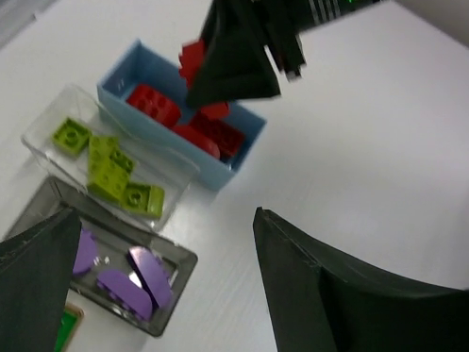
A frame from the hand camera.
Operator: I'm wondering whether the dark green lego at [72, 137] is less wide than 7 centimeters. True or false?
Robot: true
Operator: Please tell me the depth of the red lego at [145, 99] as seen from the camera.
Robot: 41.3 centimeters
